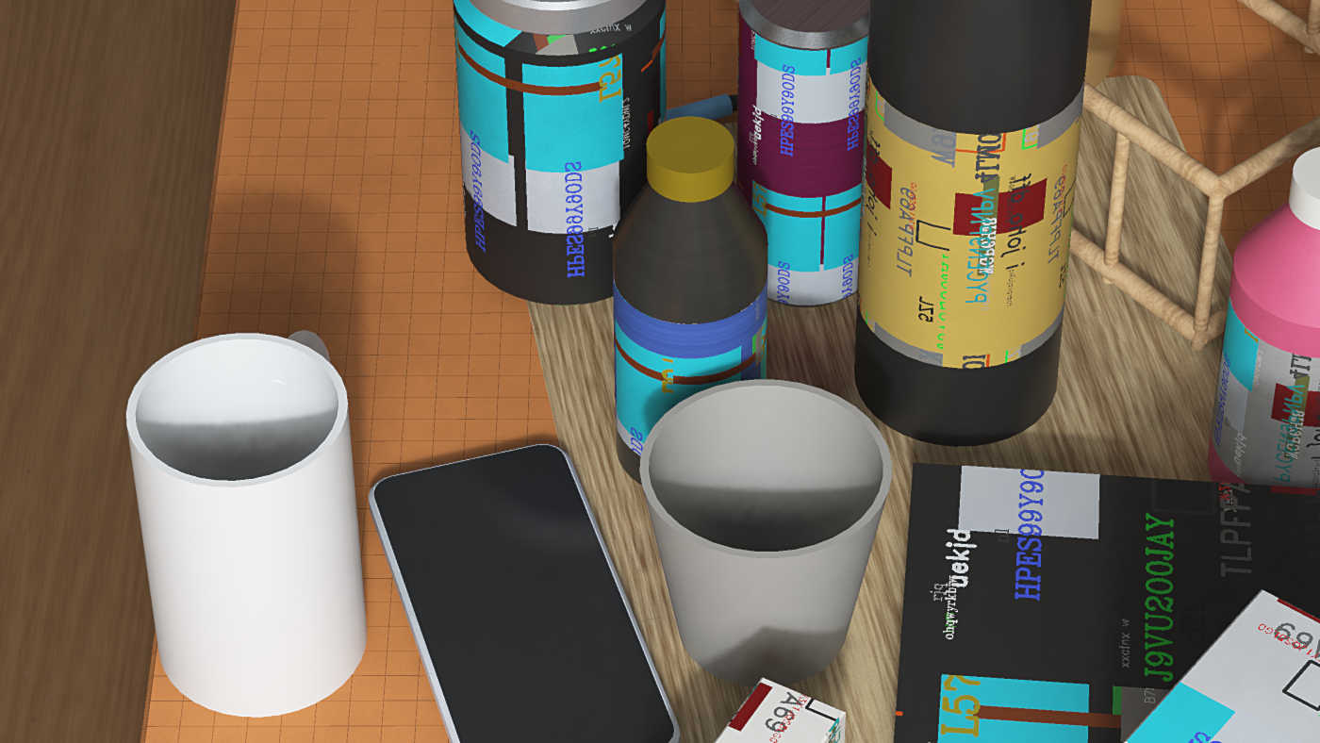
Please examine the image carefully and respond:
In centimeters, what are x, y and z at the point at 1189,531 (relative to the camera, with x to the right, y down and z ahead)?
(18.4, 5.6, 135.4)

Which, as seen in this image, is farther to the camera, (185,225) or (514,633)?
(185,225)

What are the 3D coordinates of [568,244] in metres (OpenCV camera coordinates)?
(-0.034, -0.047, 1.454)

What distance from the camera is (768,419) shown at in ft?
4.417

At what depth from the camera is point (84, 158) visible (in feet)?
8.594

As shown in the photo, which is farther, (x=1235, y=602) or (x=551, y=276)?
(x=551, y=276)

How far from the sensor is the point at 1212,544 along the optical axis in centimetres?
134.9

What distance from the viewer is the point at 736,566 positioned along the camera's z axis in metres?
1.285

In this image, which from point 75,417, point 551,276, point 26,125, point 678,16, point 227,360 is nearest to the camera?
point 227,360

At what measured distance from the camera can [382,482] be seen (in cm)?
140.4

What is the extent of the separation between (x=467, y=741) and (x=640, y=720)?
0.059 metres

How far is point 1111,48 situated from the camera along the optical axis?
5.160ft

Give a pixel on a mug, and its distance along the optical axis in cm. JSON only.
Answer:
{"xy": [250, 543], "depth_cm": 127.6}

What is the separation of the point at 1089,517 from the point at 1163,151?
5.91 inches

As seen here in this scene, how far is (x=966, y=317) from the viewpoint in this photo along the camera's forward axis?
138.2 centimetres

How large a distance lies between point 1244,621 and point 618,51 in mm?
395

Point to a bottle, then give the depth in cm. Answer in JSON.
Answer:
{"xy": [684, 282], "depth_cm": 133.8}

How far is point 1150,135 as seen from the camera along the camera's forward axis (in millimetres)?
1427

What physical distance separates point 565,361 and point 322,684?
186 mm
